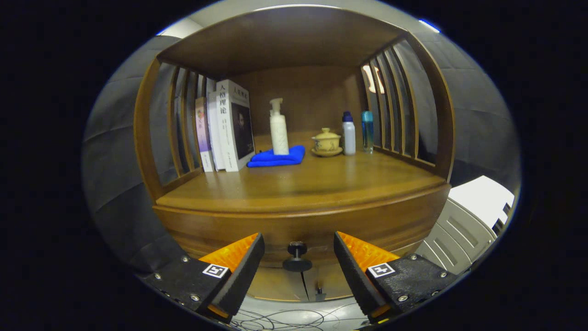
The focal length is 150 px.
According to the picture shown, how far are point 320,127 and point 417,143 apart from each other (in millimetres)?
320

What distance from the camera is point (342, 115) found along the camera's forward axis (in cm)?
47.1

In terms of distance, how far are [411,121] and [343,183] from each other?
233 millimetres

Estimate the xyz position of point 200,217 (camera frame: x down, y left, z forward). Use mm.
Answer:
(77, 141, 175)

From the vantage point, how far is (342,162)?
33.9cm

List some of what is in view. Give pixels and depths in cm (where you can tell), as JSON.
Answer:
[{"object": "white pump bottle", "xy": [279, 129], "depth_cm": 38.1}, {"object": "countertop", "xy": [298, 183], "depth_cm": 24.5}, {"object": "blue folded cloth", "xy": [277, 157], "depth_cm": 36.4}, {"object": "small dark round knob", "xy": [297, 257]}, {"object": "yellow lidded cup", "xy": [326, 142], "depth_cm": 38.1}]

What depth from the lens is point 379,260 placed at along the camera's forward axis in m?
0.076

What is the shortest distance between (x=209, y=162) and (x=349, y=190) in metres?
0.358

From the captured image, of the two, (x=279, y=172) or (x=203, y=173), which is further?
(x=203, y=173)

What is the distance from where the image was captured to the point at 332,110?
0.465 metres

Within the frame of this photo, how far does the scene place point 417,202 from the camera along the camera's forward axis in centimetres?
16.3

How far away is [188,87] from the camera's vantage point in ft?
0.844

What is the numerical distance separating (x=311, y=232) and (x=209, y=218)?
5.57 inches

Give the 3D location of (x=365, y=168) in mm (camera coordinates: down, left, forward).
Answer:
(-7, -136, 282)

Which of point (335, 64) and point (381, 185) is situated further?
point (335, 64)

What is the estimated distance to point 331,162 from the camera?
34.9 centimetres

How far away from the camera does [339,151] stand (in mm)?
395

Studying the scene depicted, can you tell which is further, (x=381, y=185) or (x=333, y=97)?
(x=333, y=97)
